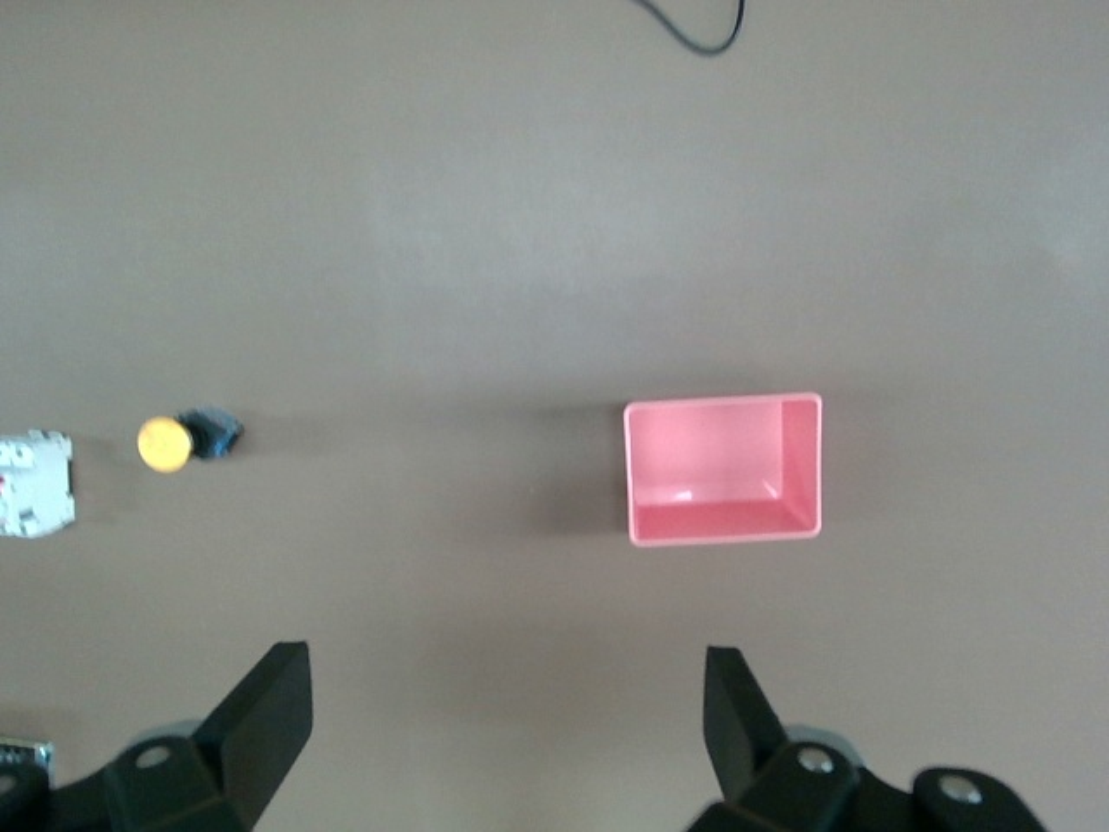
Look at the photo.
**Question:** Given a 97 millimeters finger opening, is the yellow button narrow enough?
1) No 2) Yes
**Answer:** 2) Yes

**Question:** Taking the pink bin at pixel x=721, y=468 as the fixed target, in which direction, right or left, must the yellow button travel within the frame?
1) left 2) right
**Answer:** 2) right

